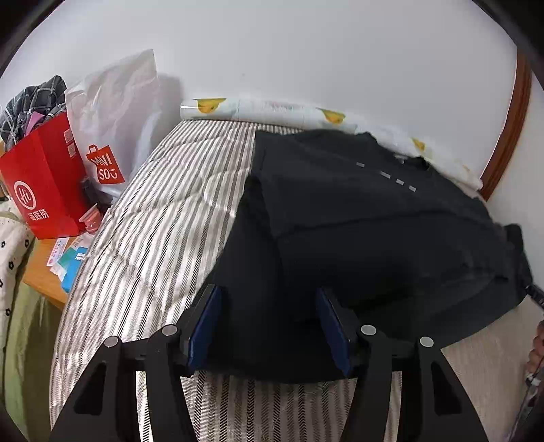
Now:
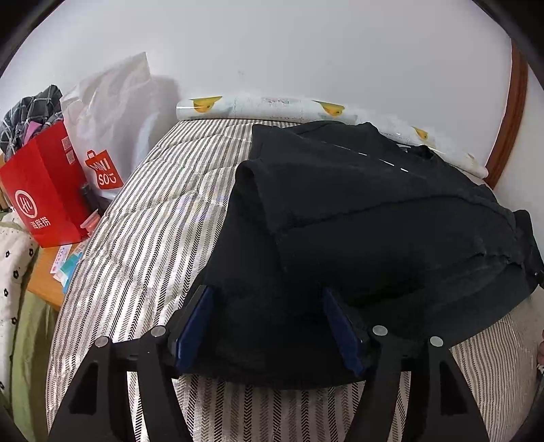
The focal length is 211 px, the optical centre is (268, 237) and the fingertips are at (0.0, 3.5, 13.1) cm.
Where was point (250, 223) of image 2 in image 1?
[255, 228]
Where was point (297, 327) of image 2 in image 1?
[297, 328]
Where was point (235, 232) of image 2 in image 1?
[241, 237]
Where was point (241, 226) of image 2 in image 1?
[247, 231]
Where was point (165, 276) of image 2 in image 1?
[172, 276]
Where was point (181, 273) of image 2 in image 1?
[188, 274]
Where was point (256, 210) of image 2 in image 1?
[260, 216]
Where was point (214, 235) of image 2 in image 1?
[219, 238]
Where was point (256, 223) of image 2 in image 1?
[260, 228]
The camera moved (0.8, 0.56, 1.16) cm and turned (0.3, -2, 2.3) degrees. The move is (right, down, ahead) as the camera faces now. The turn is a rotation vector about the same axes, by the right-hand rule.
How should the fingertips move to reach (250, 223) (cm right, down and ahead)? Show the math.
Match in image 1: (255, 228)
Lens distortion: small
Corrected for the turn = (255, 228) rotated by (-0.3, 2, -2.3) degrees = (262, 229)
Shift in x = 262 − 250 = 12 px
Pixels from centre = 262 − 268 = -6 px
Depth = (focal length × move right − pixels from centre × move ahead) ÷ shift = (211 × 0.8 − (-6) × 1.16) ÷ 12 = (168.8 − (-6.96)) ÷ 12 = 175.76 ÷ 12 = 14.6 cm
Right of the camera = (x − centre x) × depth ÷ focal length = (250 − 268) × 14.6 ÷ 211 = -1.2 cm
Down from the camera = (y − centre y) × depth ÷ focal length = (223 − 237) × 14.6 ÷ 211 = -1.0 cm
From the fingertips = (right, down, depth) − fingertips = (-1.2, -1.0, 14.6) − (0.0, 3.5, 13.1) = (-1.2, -4.5, 1.5) cm
If I closed now, would that point be between the fingertips? no
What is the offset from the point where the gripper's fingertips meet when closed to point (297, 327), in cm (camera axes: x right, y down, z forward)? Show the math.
Match in image 1: (297, 328)
Lens distortion: too large to triangulate
Depth ≈ 11.1 cm
Right of the camera ≈ 1.7 cm
Down from the camera ≈ 5.1 cm
From the fingertips = (right, down, depth) − fingertips = (1.7, 5.1, 11.1) − (0.0, 3.5, 13.1) = (1.7, 1.6, -2.0) cm
If I closed now, would that point be between the fingertips? maybe
